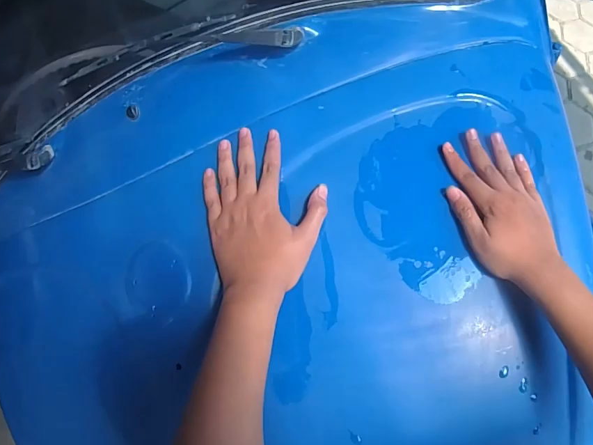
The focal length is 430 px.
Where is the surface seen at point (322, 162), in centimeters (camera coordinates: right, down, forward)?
(2.7, -6.6, 47.8)

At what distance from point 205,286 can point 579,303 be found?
39.4 centimetres

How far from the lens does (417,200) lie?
0.455 m

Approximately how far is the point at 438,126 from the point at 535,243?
0.178 meters

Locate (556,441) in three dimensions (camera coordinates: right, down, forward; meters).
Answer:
(0.299, 0.269, 0.397)

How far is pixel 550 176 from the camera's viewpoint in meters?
0.455

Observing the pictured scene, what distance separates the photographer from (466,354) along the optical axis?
42.0 cm

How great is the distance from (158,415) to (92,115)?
398mm

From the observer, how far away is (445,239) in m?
0.444

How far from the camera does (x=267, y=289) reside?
41.1cm

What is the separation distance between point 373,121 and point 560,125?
261 millimetres

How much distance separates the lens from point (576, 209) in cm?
46.3

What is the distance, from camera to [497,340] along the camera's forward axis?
42.0 cm

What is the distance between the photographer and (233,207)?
455 mm

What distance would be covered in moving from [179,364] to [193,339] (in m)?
0.035

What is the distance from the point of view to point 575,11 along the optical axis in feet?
4.769

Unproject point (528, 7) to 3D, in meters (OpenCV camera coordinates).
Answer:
(0.307, -0.326, 0.499)
